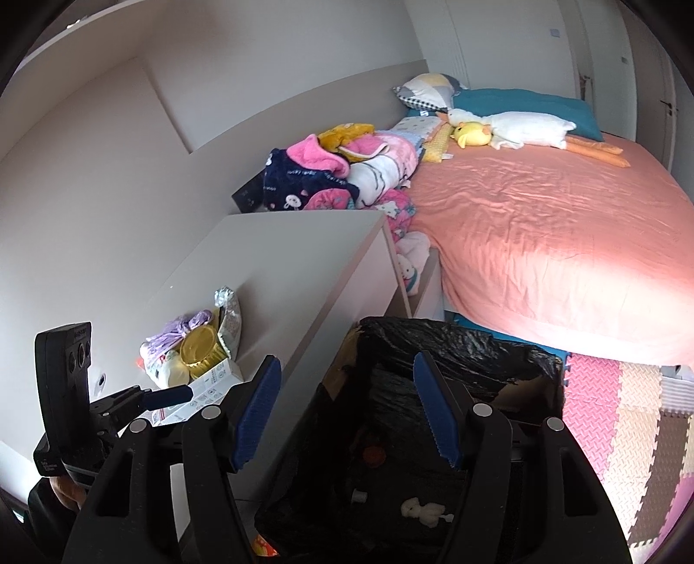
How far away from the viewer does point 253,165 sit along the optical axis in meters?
0.740

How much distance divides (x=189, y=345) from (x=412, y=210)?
2.421 ft

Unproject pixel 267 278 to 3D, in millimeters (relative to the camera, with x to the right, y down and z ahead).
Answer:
(-132, -22, 424)

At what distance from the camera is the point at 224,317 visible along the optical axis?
1.103ft

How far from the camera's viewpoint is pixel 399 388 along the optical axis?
47.4 centimetres

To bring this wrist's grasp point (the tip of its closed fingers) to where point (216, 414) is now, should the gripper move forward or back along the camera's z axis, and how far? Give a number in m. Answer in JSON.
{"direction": "back", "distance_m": 0.056}

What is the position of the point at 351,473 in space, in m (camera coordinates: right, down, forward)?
(0.007, 0.348, 0.425)

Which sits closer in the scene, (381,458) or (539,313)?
(381,458)

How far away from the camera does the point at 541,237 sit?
0.653 meters

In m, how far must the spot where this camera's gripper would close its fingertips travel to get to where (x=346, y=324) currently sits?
0.276

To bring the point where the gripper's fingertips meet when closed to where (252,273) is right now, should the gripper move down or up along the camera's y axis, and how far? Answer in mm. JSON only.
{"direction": "up", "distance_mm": 70}

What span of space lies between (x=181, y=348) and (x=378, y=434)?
15.01 inches

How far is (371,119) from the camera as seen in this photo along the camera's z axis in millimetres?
1241

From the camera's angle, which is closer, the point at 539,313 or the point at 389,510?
the point at 389,510

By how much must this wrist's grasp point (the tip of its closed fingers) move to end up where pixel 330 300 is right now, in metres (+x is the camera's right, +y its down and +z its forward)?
(-0.025, -0.026, 0.226)

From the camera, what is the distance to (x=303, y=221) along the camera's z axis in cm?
51.1

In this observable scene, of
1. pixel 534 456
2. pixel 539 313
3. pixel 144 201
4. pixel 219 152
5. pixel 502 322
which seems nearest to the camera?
pixel 534 456

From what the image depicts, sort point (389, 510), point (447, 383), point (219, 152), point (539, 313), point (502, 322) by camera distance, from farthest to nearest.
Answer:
point (502, 322)
point (539, 313)
point (219, 152)
point (389, 510)
point (447, 383)

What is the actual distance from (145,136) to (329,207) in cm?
52.3

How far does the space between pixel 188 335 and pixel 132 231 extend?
389 millimetres

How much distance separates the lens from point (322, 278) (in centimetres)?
38.0

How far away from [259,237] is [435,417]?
0.519m

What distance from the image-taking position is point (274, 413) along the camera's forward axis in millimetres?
289

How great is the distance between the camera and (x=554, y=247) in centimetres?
61.3

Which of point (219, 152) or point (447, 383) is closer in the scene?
point (447, 383)

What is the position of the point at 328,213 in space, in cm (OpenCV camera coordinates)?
(-3.6, -15.2, 49.9)

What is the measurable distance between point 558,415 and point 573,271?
595mm
